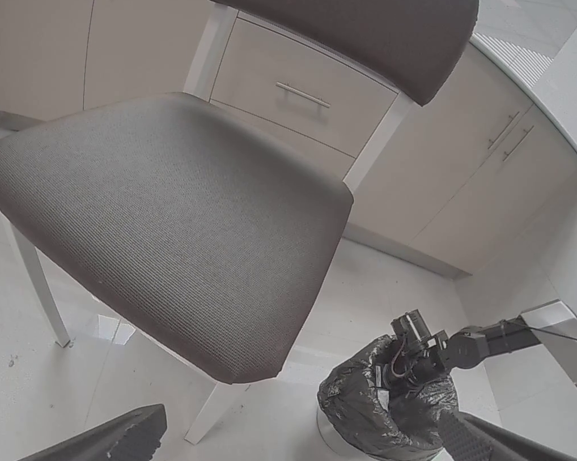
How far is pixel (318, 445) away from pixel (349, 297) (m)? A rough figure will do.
0.49 meters

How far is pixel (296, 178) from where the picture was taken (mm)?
404 millimeters

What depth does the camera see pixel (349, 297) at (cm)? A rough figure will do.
94 centimeters

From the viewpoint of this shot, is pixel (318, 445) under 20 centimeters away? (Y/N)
N

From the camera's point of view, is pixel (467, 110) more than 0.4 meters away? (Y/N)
Y

